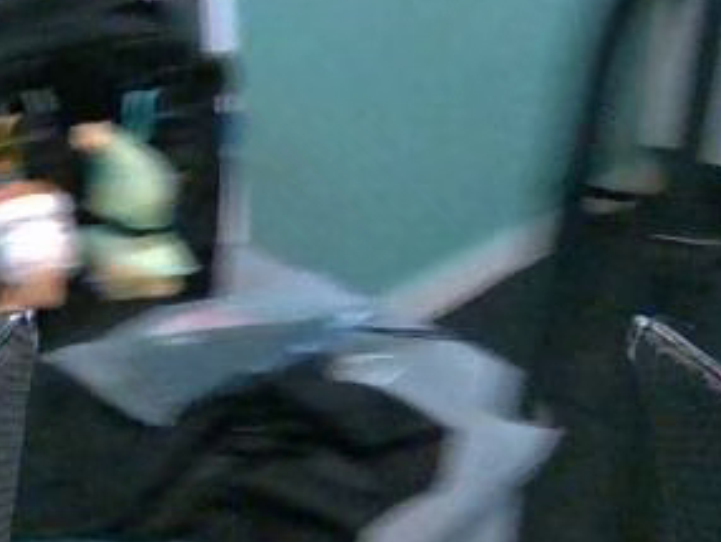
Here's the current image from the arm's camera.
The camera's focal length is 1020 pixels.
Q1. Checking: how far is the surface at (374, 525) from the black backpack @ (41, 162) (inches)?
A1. 16.8

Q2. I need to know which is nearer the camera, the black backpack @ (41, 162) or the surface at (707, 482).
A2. surface at (707, 482)

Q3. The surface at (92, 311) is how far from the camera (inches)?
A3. 34.7

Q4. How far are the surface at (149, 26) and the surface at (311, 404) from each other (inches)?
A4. 14.9

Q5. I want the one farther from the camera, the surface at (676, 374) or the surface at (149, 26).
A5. surface at (149, 26)

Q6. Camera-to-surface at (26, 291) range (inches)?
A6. 33.7

